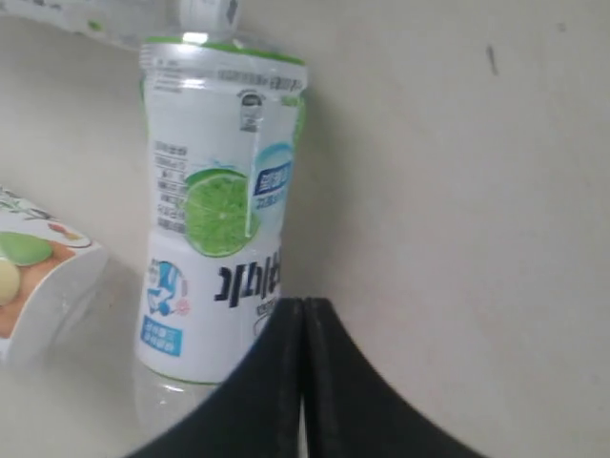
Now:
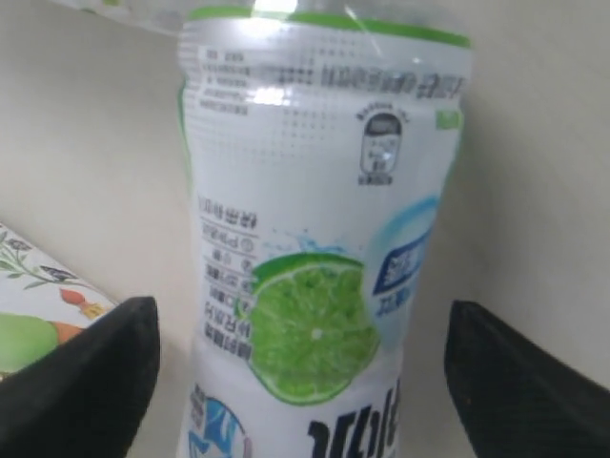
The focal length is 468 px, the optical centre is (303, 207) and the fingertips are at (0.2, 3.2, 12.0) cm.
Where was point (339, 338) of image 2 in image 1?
[235, 219]
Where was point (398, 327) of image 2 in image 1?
[271, 219]
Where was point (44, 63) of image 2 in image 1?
[35, 68]
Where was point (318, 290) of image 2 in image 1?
[221, 190]
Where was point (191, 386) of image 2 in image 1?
[148, 262]
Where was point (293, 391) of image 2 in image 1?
[210, 250]
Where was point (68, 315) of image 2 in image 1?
[56, 237]
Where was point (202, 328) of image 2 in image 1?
[156, 222]
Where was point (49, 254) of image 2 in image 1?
[36, 204]
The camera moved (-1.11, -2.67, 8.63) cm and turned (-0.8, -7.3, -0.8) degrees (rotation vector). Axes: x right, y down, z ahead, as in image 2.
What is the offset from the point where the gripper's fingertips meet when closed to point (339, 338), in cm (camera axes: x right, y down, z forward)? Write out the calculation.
In image 1: (235, 219)
Lens distortion: small
Without the rotation = (235, 219) rotated by (0.8, 7.3, 0.8) degrees = (295, 212)
Disparity in y = 212 - 338 = -126 px
Pixels from centre = 212 - 207 = 5 px
Depth = (focal length · move down - pixels from centre · move ahead) / disparity = (468 · (-2.67) - 5 · 8.63) / (-126) = (-1249.56 - 43.15) / (-126) = -1292.71 / (-126) = 10.3 cm
Right of the camera = (x - centre x) · depth / focal length = (339 - 303) · 10.3 / 468 = 0.8 cm
Down from the camera = (y - centre y) · depth / focal length = (338 - 207) · 10.3 / 468 = 2.9 cm
From the fingertips = (right, down, depth) - fingertips = (0.8, 2.9, 10.3) - (0.2, 3.2, 12.0) = (0.6, -0.3, -1.7) cm
Between the fingers? yes
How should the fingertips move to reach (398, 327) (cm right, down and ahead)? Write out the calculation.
In image 1: (271, 219)
Lens distortion: small
Without the rotation = (271, 219) rotated by (0.8, 7.3, 0.8) degrees = (331, 212)
Disparity in y = 212 - 327 = -115 px
Pixels from centre = 212 - 207 = 5 px
Depth = (focal length · move down - pixels from centre · move ahead) / disparity = (468 · (-2.67) - 5 · 8.63) / (-115) = (-1249.56 - 43.15) / (-115) = -1292.71 / (-115) = 11.2 cm
Right of the camera = (x - centre x) · depth / focal length = (398 - 303) · 11.2 / 468 = 2.3 cm
Down from the camera = (y - centre y) · depth / focal length = (327 - 207) · 11.2 / 468 = 2.9 cm
From the fingertips = (right, down, depth) - fingertips = (2.3, 2.9, 11.2) - (0.2, 3.2, 12.0) = (2.1, -0.3, -0.8) cm
Between the fingers? maybe
